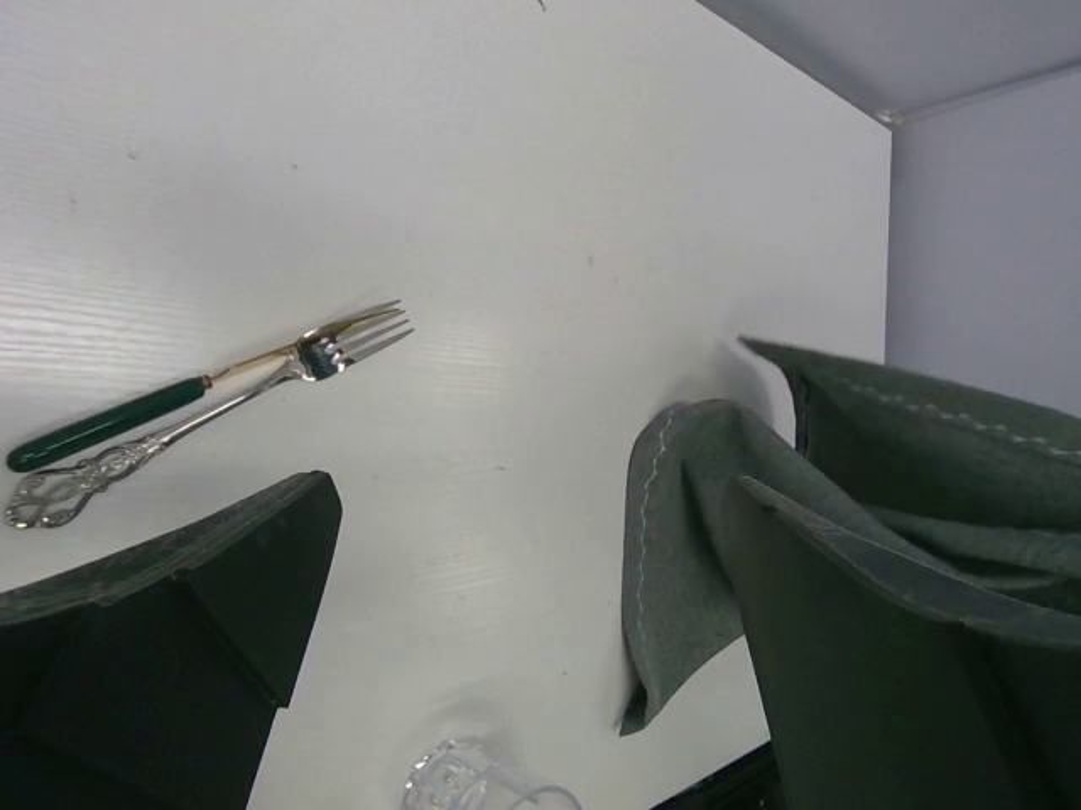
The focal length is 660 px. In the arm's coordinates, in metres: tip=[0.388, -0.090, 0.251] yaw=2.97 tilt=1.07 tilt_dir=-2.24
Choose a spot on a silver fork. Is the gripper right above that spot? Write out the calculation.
Silver fork: pixel (51, 498)
Spot straight below the gripper: (220, 435)
Error right in the image ~ -0.070 m
Error up in the image ~ -0.026 m
Image right, in the arm's axes = (cos(yaw), sin(yaw)) = (cos(2.97), sin(2.97)) = (-0.985, 0.171)
Image up, in the arm's axes = (-sin(yaw), cos(yaw)) = (-0.171, -0.985)
Move = error right * image right + error up * image up = -0.070 * (-0.985, 0.171) + (-0.026) * (-0.171, -0.985) = (0.073, 0.014) m
Target = tip + move = (0.388, -0.090) + (0.073, 0.014) = (0.461, -0.076) m
Length of the move = sqrt(0.073**2 + 0.014**2) = 0.074 m
Lined up (within 0.02 m)? 0.074 >= 0.02, so no
